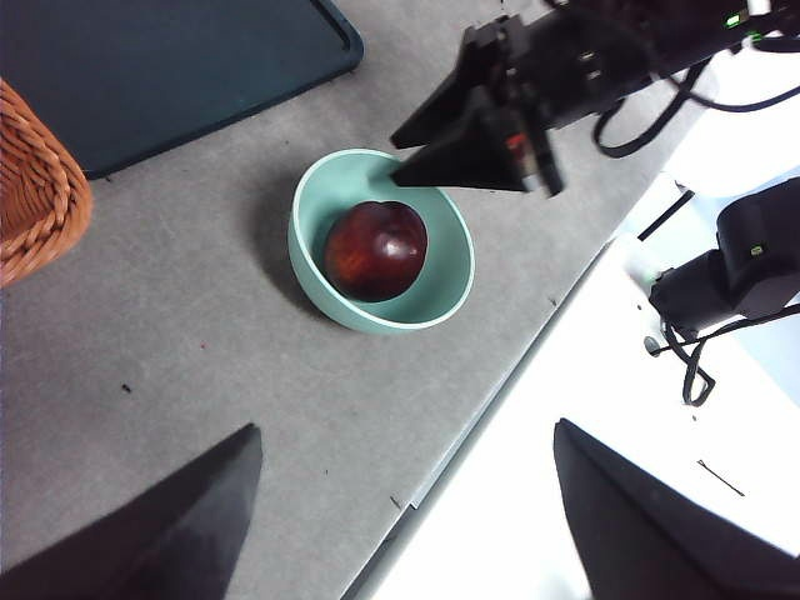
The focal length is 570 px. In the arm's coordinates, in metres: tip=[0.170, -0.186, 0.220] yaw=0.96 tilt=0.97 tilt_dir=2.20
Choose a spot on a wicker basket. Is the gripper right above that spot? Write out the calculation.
Wicker basket: at (45, 194)
Where the gripper would land: (234, 552)
Gap right in the image ~ -0.114 m
Gap up in the image ~ 0.130 m
Image right, in the arm's axes = (cos(yaw), sin(yaw)) = (cos(0.96), sin(0.96)) = (0.574, 0.819)
Image up, in the arm's axes = (-sin(yaw), cos(yaw)) = (-0.819, 0.574)
Move = gap right * image right + gap up * image up = -0.114 * (0.574, 0.819) + 0.130 * (-0.819, 0.574) = (-0.172, -0.019) m
Goal = tip + move = (0.170, -0.186) + (-0.172, -0.019) = (-0.002, -0.205) m
Length of the move = sqrt((-0.172)**2 + (-0.019)**2) = 0.173 m
Lined up (within 0.02 m)? 0.173 >= 0.02, so no
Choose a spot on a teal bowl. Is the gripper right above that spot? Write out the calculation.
Teal bowl: at (348, 178)
Where the gripper would land: (234, 552)
Gap right in the image ~ 0.030 m
Gap up in the image ~ 0.220 m
Image right, in the arm's axes = (cos(yaw), sin(yaw)) = (cos(0.96), sin(0.96)) = (0.574, 0.819)
Image up, in the arm's axes = (-sin(yaw), cos(yaw)) = (-0.819, 0.574)
Move = gap right * image right + gap up * image up = 0.030 * (0.574, 0.819) + 0.220 * (-0.819, 0.574) = (-0.163, 0.151) m
Goal = tip + move = (0.170, -0.186) + (-0.163, 0.151) = (0.007, -0.035) m
Length of the move = sqrt((-0.163)**2 + 0.151**2) = 0.222 m
Lined up (within 0.02 m)? 0.222 >= 0.02, so no
